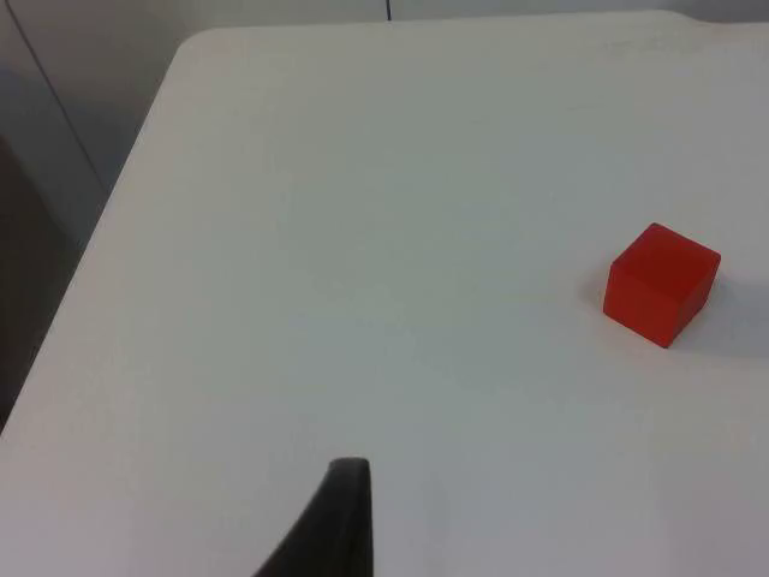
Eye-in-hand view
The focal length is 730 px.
- For a two-finger grasp, how wide is the red cube in inches?
- 2.7 inches
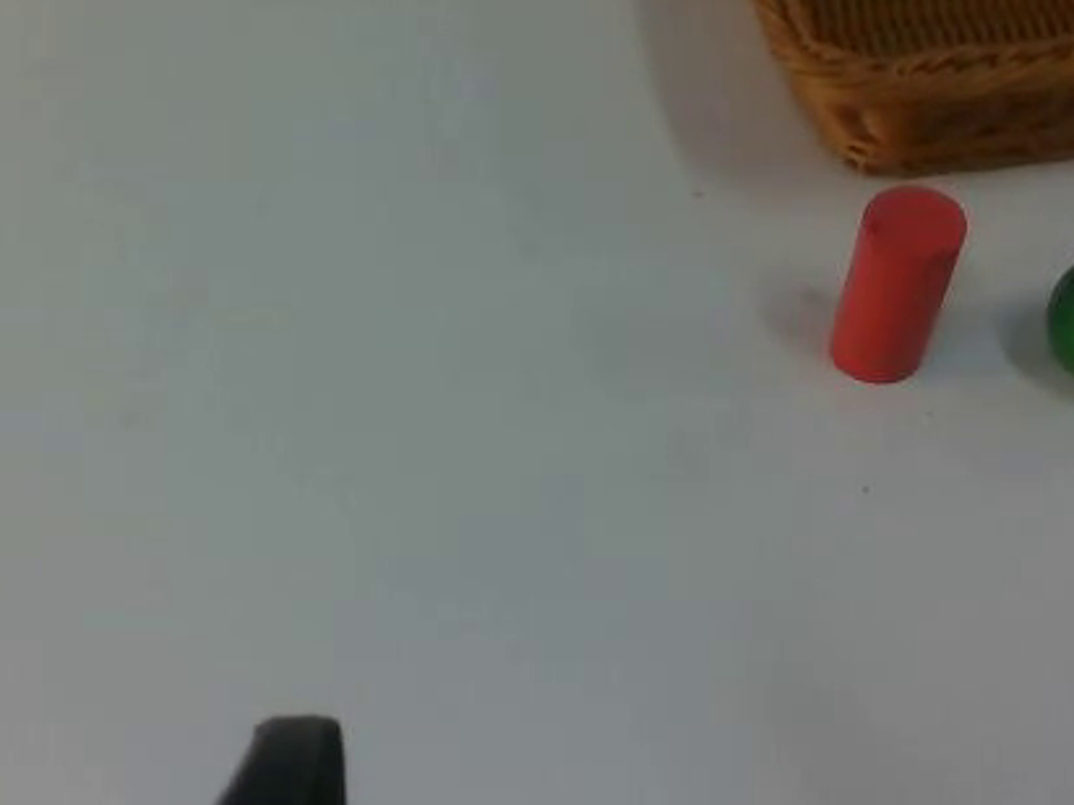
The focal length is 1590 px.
- For a two-finger grasp, how wide is the cylinder in inches?
- 1.1 inches
